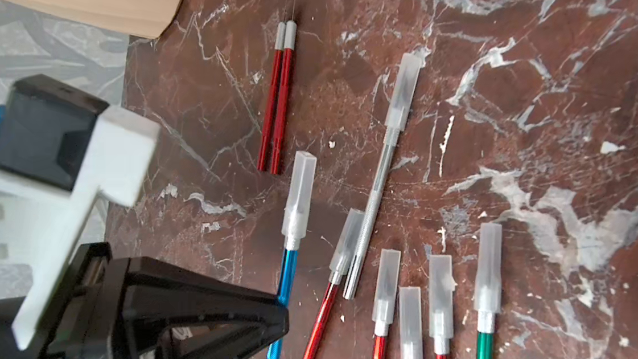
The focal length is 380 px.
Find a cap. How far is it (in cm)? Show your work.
Position in the image: (297, 208)
Edges: (291, 249), (305, 151)
Size in pixels = √((305 − 291)² + (249 − 151)²) = 99 px
Physical size ≈ 4.8 cm
Distance from the camera = focal length × physical size / size in pixels = 380 × 4.8 / 99 = 18.4 cm
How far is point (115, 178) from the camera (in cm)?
14.6
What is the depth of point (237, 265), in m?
0.345
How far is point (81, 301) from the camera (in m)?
0.165
